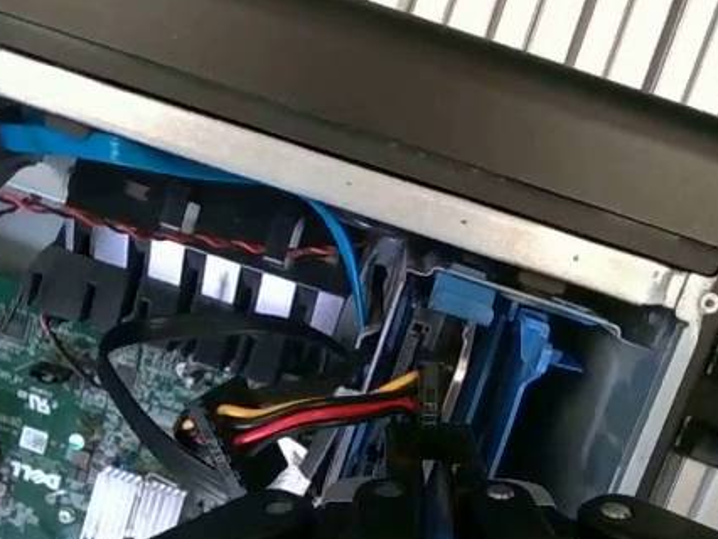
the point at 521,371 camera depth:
19.8cm
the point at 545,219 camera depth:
15.5cm
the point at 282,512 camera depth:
9.9cm
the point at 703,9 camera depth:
30.9cm
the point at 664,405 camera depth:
16.1cm
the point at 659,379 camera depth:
16.3cm
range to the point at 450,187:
15.5cm
